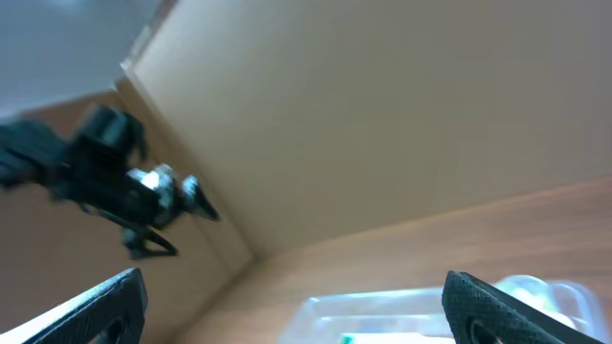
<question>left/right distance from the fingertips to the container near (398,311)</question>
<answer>right: 114 millimeters</answer>
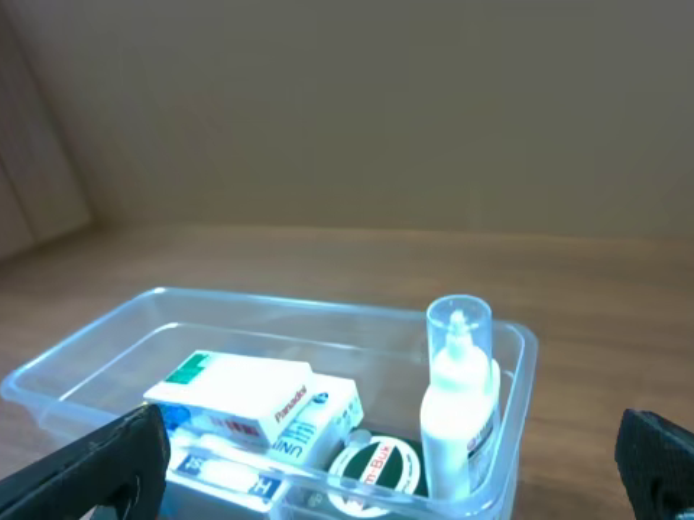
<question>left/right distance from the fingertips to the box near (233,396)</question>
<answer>left: 113 millimeters</answer>
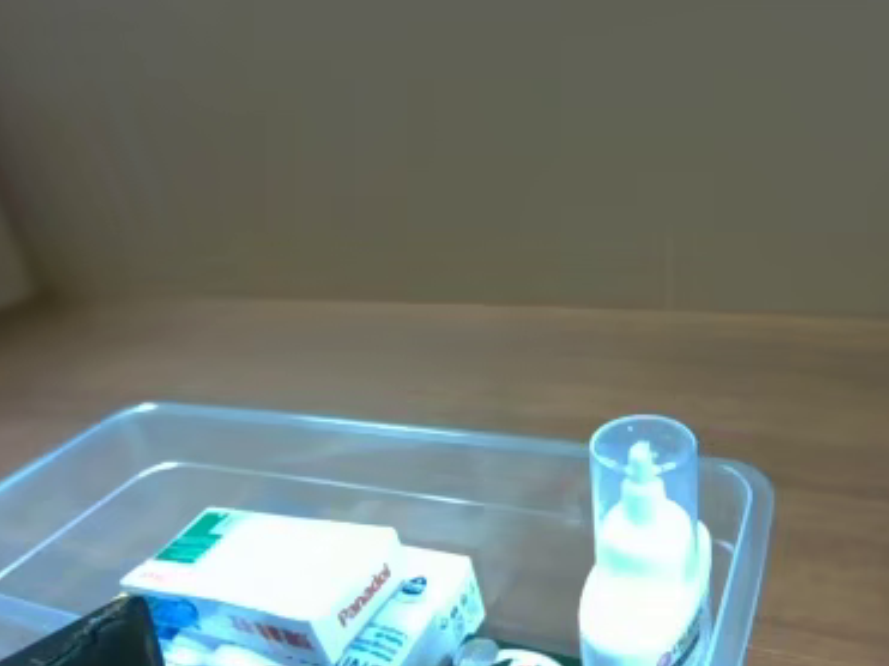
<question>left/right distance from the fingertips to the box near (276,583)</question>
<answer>left: 109 millimeters</answer>
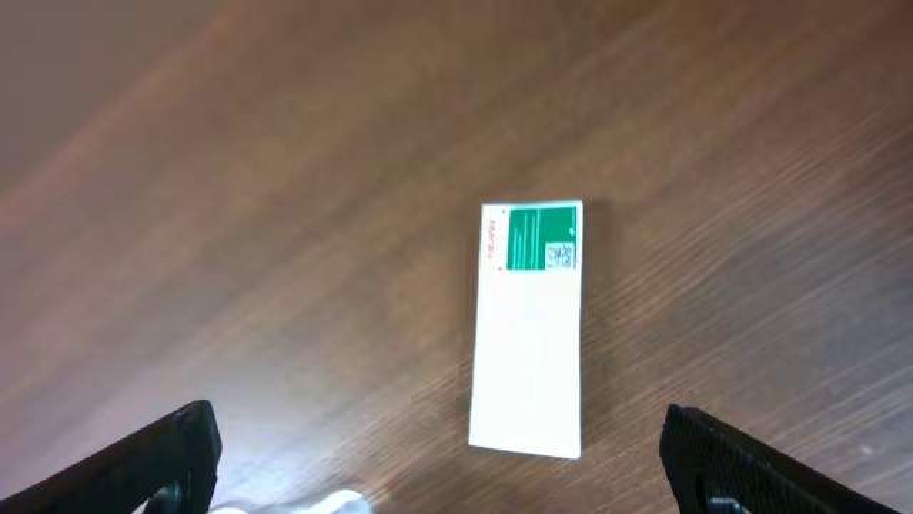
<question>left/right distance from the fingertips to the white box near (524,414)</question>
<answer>right: 33 millimeters</answer>
